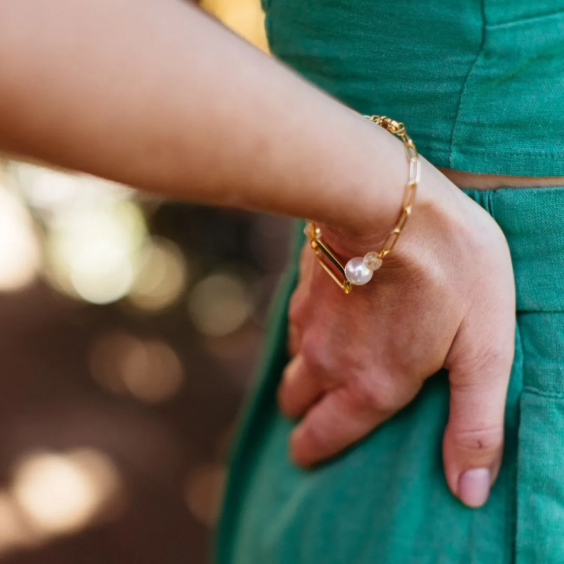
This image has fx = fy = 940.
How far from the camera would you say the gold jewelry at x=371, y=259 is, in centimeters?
33
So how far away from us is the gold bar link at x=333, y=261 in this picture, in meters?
0.35
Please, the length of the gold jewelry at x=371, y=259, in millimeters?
58
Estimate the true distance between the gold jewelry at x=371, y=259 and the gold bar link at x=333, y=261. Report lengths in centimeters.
2
